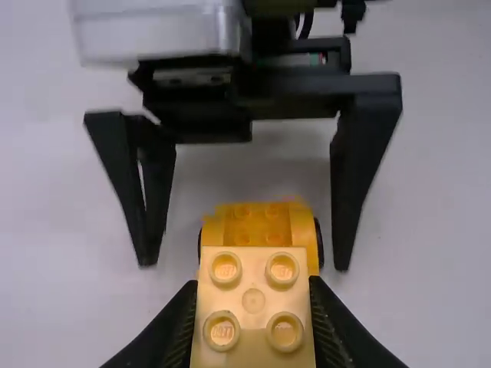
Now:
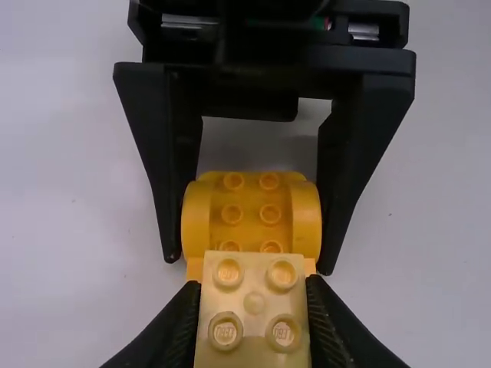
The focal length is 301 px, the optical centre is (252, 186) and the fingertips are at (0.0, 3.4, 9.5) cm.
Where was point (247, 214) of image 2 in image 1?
[255, 238]
